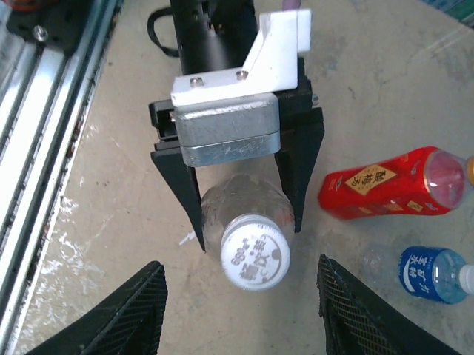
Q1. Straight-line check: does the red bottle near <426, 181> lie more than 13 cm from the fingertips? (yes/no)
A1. Yes.

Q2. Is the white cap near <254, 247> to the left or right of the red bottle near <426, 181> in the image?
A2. Left.

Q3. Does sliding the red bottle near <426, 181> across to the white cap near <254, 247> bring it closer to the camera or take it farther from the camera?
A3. Closer.

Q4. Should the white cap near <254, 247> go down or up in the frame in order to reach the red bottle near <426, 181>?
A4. Up.

